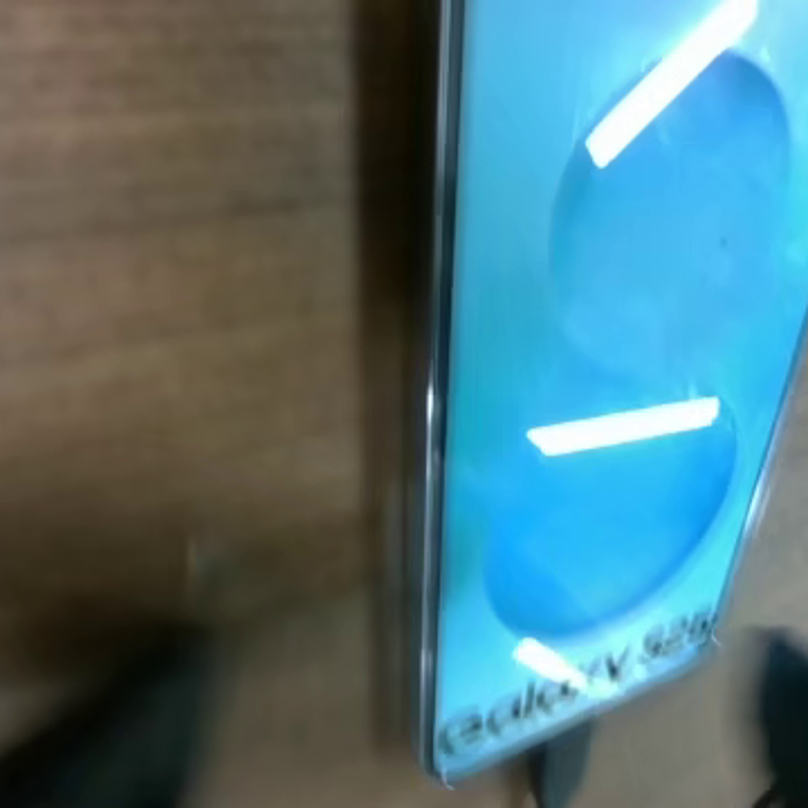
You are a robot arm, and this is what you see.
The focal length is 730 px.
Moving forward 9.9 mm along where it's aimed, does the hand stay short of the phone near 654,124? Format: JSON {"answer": true}
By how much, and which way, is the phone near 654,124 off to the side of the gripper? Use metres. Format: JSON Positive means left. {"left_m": -0.021}
